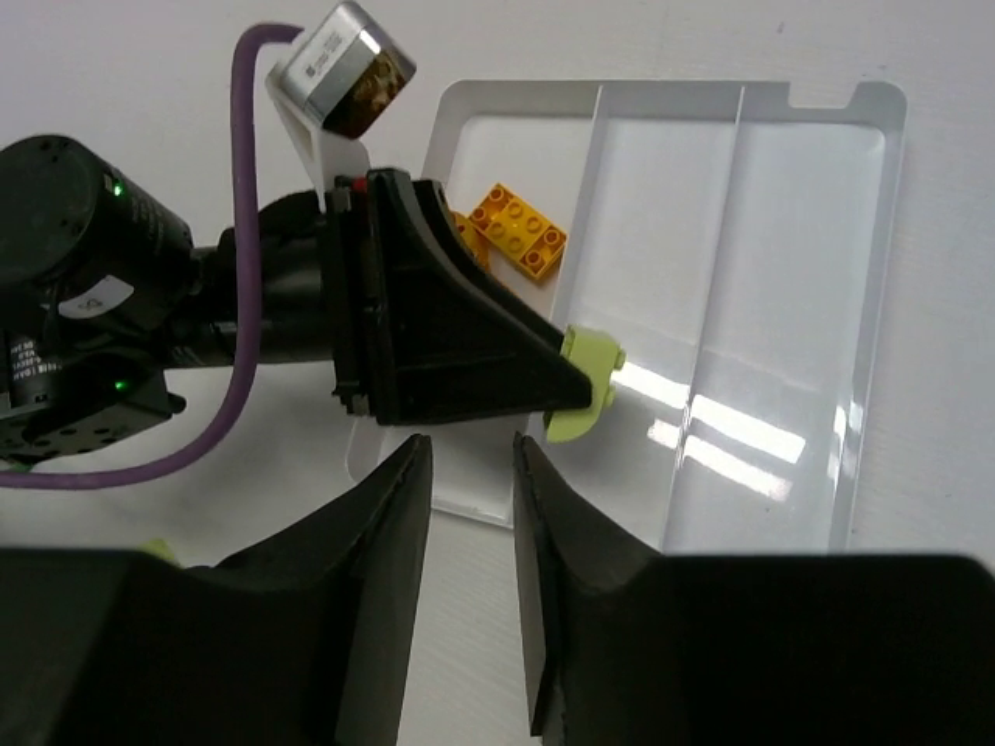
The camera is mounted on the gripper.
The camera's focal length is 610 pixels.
The translucent orange lego at pixel (x=513, y=226) is located 24.7 cm from the end effector's fingertips.
Along where the gripper points, the separation between its tips and the tray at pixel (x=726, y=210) is 21.9 cm.
The left/right displacement of the tray relative to the tool tip is 13.8 cm to the right.
The lateral offset of the pale yellow-green lego at pixel (x=593, y=350) from the gripper fingertips is 4.6 cm to the right.
